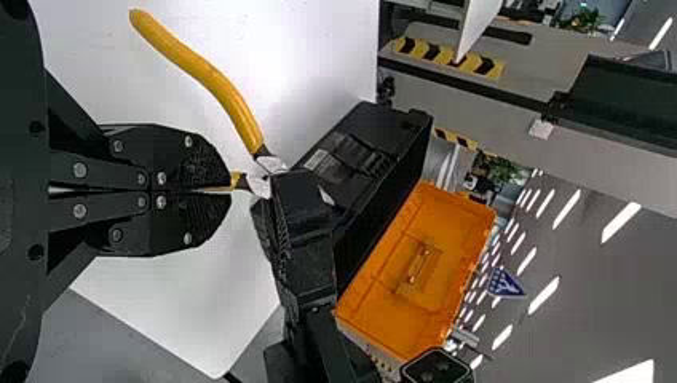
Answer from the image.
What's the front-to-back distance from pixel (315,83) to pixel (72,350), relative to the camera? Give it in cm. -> Around 74cm
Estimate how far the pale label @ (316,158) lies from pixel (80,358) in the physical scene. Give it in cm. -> Around 137cm
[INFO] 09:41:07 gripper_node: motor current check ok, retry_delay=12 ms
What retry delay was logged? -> 12 ms
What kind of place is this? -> An indoor workspace, like an office or lab
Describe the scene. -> A black gripper at the left holds one arm of a tool with yellow handles over a white surface. Beside it are a black mechanical device and an orange box with a handle. The room behind appears turned on its side, with rows of ceiling lights, some plants and yellow-and-black striped tape.
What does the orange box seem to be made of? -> Plastic
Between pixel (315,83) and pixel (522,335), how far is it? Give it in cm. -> Around 748cm
